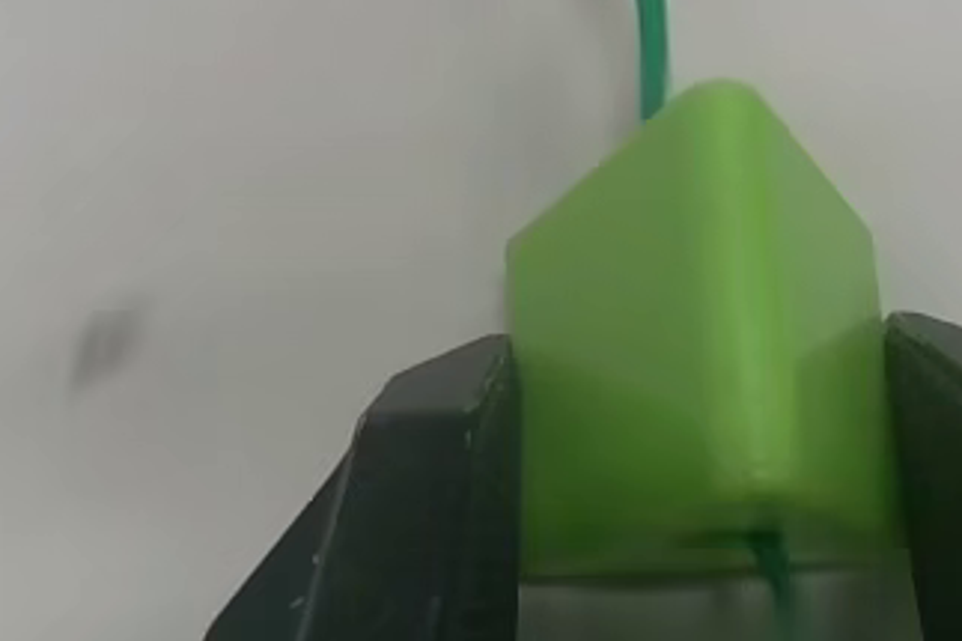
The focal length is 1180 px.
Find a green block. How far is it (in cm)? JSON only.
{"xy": [695, 320], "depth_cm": 8.2}
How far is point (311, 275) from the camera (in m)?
0.107
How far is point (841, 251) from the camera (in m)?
0.094
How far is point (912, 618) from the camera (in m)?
0.093
